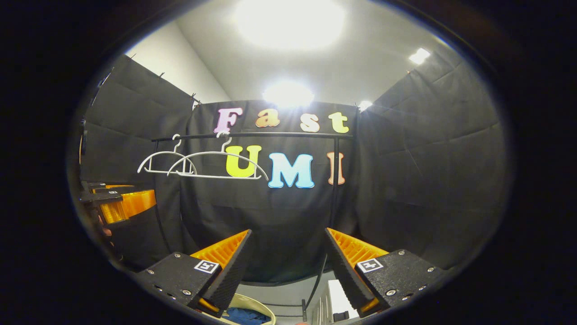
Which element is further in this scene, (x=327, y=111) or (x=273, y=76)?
(x=273, y=76)

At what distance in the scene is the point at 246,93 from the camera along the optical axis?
2.977 metres

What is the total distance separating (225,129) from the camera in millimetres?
1246

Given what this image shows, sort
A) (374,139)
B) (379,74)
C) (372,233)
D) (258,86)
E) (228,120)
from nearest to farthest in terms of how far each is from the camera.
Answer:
(372,233) → (374,139) → (228,120) → (379,74) → (258,86)

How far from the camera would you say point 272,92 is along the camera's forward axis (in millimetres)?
2783

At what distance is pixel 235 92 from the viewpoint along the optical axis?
9.577 feet

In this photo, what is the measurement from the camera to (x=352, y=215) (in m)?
1.073

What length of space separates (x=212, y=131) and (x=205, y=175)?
0.504 meters

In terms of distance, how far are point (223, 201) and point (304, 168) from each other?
71.1 cm

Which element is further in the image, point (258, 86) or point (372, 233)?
point (258, 86)

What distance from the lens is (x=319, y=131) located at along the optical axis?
1.266 metres

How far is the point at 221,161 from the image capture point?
1127 millimetres

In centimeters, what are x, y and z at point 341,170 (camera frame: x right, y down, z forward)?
(43.9, 4.3, 115.3)

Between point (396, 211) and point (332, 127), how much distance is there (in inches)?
38.45

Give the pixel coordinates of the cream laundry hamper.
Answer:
(267, 313)

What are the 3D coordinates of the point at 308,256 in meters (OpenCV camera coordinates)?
(0.164, 0.877, 1.009)

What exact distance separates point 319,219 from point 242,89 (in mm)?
3320

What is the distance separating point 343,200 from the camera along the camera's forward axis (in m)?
1.115
